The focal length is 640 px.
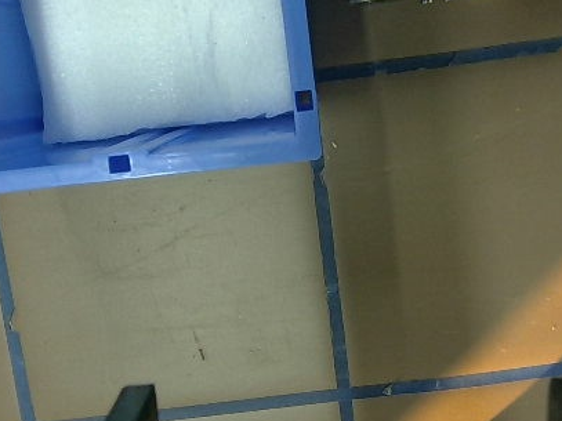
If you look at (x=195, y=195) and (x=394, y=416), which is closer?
(x=195, y=195)

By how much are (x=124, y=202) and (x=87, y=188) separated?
2.8 cm

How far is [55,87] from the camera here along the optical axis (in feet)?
1.341

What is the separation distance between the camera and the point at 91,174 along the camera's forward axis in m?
0.308

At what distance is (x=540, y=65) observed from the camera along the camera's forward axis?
0.431 m

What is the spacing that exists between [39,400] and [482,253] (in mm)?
342

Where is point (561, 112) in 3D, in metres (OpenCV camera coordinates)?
(0.195, -0.068, 0.438)

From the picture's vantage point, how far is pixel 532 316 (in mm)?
467

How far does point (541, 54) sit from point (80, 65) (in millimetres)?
308

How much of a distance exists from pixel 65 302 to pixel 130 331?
2.01 inches

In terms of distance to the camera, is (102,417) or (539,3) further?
(102,417)

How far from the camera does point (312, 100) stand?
306 mm

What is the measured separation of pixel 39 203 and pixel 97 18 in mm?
140

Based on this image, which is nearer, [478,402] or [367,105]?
[367,105]

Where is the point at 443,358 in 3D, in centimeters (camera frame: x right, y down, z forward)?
(11.9, 10.8, 47.5)

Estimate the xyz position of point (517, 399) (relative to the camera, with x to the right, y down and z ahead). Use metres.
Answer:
(0.175, 0.140, 0.480)

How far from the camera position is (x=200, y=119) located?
412 millimetres

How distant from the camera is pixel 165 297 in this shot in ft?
1.542

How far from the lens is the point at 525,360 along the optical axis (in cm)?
47.4

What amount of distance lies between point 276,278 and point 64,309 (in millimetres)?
156

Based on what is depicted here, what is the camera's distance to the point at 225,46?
40.4 cm
